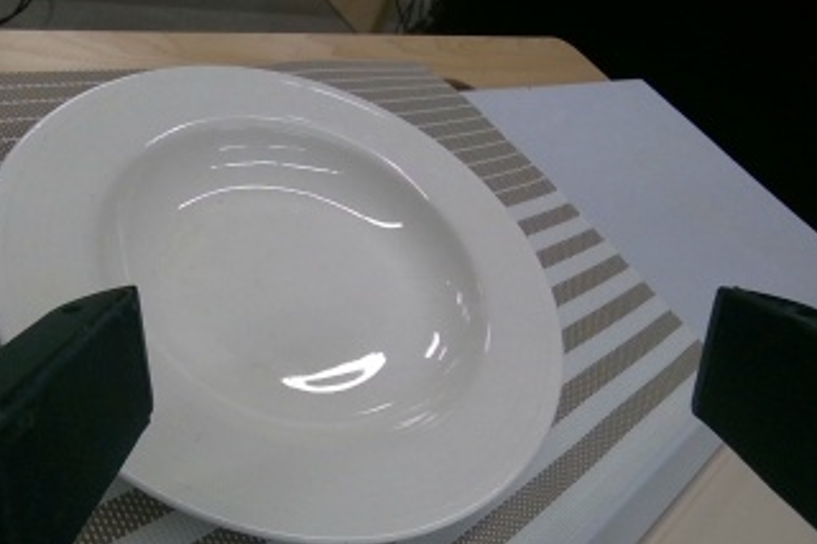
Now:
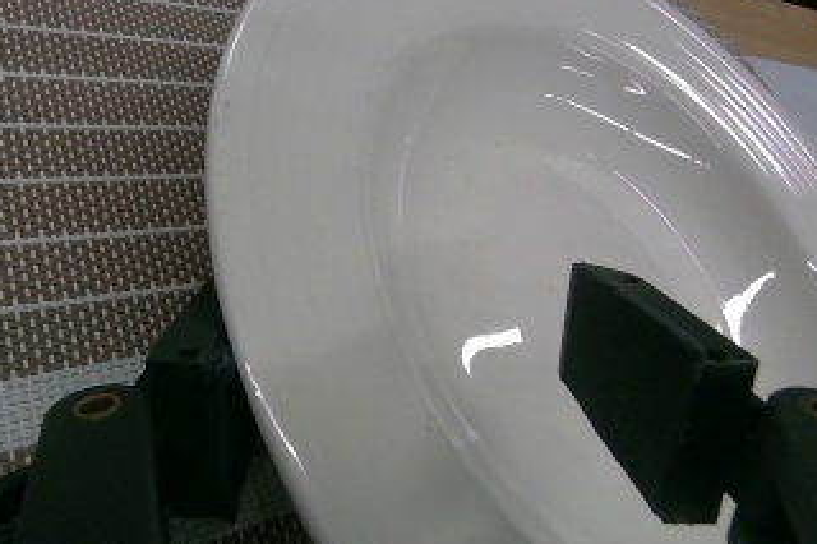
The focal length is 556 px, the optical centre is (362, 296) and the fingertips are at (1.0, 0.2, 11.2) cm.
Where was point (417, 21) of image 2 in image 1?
[134, 133]
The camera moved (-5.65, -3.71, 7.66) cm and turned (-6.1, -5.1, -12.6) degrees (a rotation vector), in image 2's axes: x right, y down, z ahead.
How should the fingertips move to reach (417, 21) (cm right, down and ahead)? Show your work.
Same point in image 1: (134, 133)
Lens distortion: small
Without the rotation = (134, 133) rotated by (6.1, 5.1, 12.6) degrees = (229, 31)
Shift in x = 229 - 417 = -188 px
Pixels from centre = 229 - 362 = -133 px
Depth = (focal length * move right - pixels from centre * move ahead) / shift = (556 * (-5.65) - (-133) * 7.66) / (-188) = (-3141.4 - (-1018.78)) / (-188) = -2122.62 / (-188) = 11.3 cm
Right of the camera = (x - centre x) * depth / focal length = (417 - 362) * 11.3 / 556 = 1.1 cm
Down from the camera = (y - centre y) * depth / focal length = (21 - 296) * 11.3 / 556 = -5.6 cm
Offset = (right, down, depth) - fingertips = (1.1, -5.6, 11.3) - (1.0, 0.2, 11.2) = (0.1, -5.8, 0.1) cm
Would closing now pinch that exact spot? no
